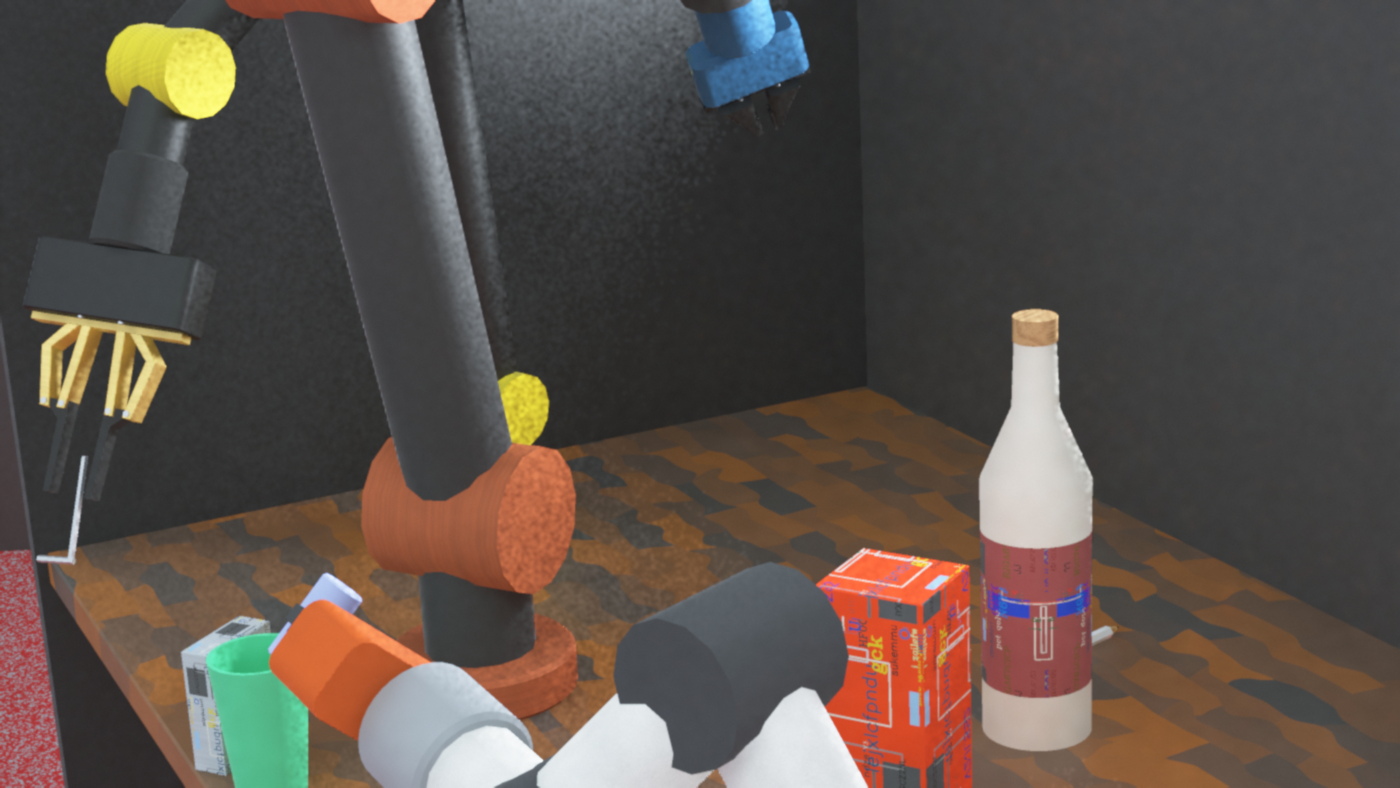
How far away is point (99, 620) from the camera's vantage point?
194.2 centimetres

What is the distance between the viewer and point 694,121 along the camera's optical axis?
2272mm

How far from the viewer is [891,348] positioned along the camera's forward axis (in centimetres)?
238.0

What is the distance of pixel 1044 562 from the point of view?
159.7 cm

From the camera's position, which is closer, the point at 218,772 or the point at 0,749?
the point at 218,772

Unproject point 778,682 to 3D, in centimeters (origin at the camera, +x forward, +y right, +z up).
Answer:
(109.3, 3.6, -13.2)

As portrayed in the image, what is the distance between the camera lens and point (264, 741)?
1.590 metres

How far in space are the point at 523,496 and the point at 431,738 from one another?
515mm

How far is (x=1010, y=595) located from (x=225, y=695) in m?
0.530

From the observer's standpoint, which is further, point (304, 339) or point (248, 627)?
point (304, 339)

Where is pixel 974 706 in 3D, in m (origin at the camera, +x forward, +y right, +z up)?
(1.712, 0.197, -0.225)

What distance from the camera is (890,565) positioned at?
145.8 cm

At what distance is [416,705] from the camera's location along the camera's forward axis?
3.957 feet

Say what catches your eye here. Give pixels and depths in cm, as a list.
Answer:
- bottle [1036,560]: 159.7 cm

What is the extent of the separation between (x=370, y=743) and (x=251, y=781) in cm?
41.6

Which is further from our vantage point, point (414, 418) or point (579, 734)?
point (414, 418)

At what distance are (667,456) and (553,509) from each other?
1.757 feet

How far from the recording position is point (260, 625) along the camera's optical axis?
5.522 ft
